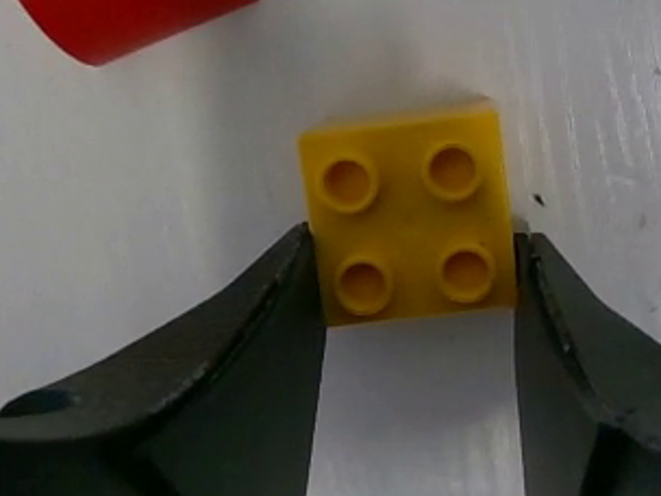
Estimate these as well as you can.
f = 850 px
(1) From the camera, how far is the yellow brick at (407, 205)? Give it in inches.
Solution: ~5.1 inches
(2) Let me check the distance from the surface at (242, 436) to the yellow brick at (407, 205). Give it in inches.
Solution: ~1.9 inches
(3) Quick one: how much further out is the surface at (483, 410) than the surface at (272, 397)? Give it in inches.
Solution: ~2.0 inches
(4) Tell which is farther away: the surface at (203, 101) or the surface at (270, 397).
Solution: the surface at (203, 101)
